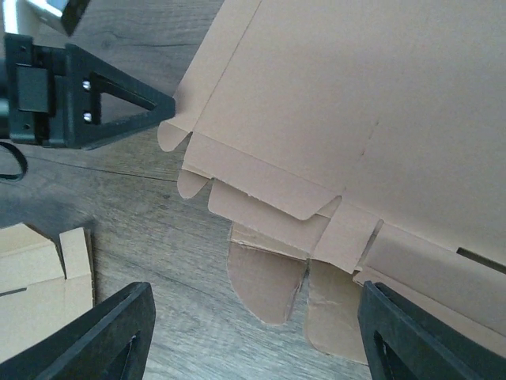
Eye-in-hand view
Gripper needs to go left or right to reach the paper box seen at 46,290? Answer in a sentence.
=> Compared with the jaws, the paper box seen at 46,290 is off to the left.
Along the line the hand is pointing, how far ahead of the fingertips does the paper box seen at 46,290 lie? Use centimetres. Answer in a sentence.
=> Along where the gripper points, the separation between its tips and the paper box seen at 46,290 is 13.3 cm.
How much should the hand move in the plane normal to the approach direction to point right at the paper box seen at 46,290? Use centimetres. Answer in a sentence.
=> The sideways and vertical offset from the gripper's axis to the paper box seen at 46,290 is 18.5 cm to the left and 12.4 cm down.
